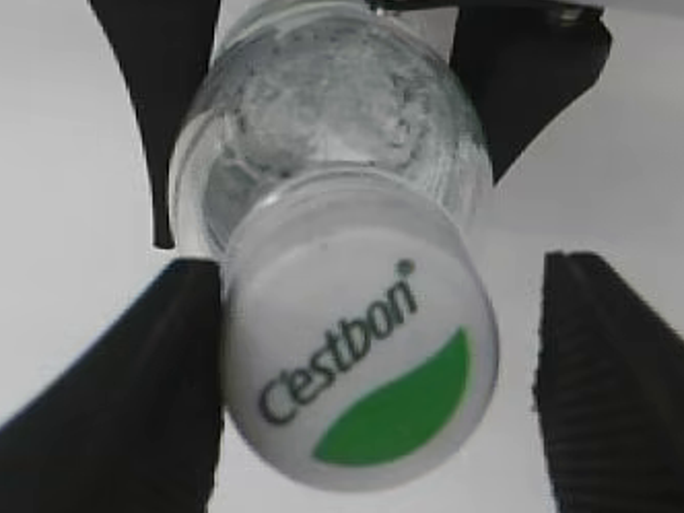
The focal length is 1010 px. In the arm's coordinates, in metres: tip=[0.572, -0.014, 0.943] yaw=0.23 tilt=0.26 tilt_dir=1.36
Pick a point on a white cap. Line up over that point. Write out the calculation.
White cap: pixel (359, 336)
Going straight down, the gripper lands at: (389, 333)
Offset right in the image ~ -0.004 m
Offset up in the image ~ 0.005 m
Image right, in the arm's axes = (cos(yaw), sin(yaw)) = (cos(0.23), sin(0.23)) = (0.974, 0.228)
Image up, in the arm's axes = (-sin(yaw), cos(yaw)) = (-0.228, 0.974)
Move = offset right * image right + offset up * image up = -0.004 * (0.974, 0.228) + 0.005 * (-0.228, 0.974) = (-0.005, 0.004) m
Target = tip + move = (0.572, -0.014) + (-0.005, 0.004) = (0.567, -0.010) m
Distance to move = sqrt((-0.005)**2 + 0.004**2) = 0.006 m
Lined up already (within 0.02 m)? 0.006 < 0.02, so yes
